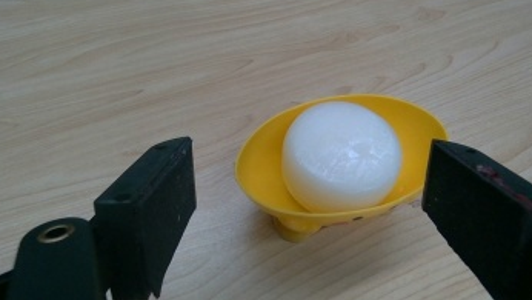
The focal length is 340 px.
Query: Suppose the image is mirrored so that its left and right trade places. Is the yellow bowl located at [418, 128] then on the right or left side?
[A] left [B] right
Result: [A]
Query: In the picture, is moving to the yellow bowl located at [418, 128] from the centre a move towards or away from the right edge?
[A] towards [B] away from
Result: [A]
